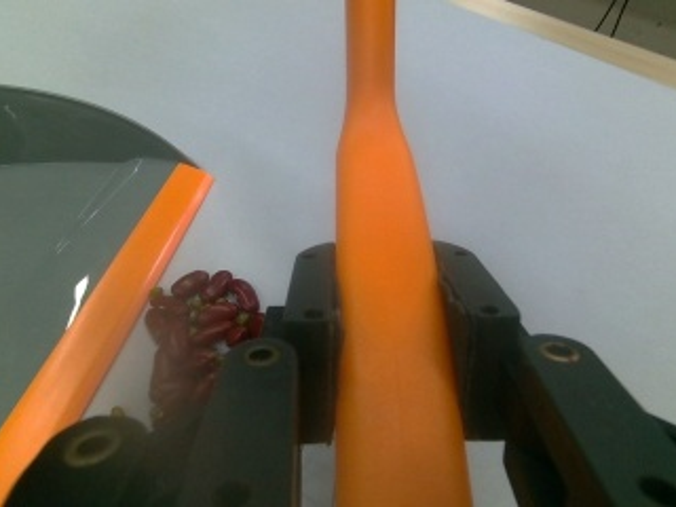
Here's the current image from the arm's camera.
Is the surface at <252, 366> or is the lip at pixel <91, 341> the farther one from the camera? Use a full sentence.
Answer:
Depth comparison of the surface at <252, 366> and the lip at pixel <91, 341>: the farther is the lip at pixel <91, 341>.
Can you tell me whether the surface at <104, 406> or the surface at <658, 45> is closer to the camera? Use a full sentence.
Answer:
The nearer to the camera, of the surface at <104, 406> and the surface at <658, 45>, is the surface at <104, 406>.
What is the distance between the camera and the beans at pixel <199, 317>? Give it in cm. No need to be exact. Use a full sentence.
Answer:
The beans at pixel <199, 317> appear at a camera distance of 16 centimetres.
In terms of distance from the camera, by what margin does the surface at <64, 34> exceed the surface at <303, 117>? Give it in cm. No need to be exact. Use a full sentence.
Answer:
Seen from the camera, the surface at <64, 34> lies further off than the surface at <303, 117> by about 5 centimetres.
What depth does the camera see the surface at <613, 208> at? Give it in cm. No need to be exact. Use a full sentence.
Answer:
The surface at <613, 208> has a depth from the camera of 22 centimetres.
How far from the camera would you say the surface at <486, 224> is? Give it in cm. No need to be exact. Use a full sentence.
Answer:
The surface at <486, 224> has a depth from the camera of 20 centimetres.
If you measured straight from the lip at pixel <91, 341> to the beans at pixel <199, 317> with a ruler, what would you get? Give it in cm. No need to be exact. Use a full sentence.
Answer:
Going straight from the lip at pixel <91, 341> to the beans at pixel <199, 317> covers 4 centimetres.
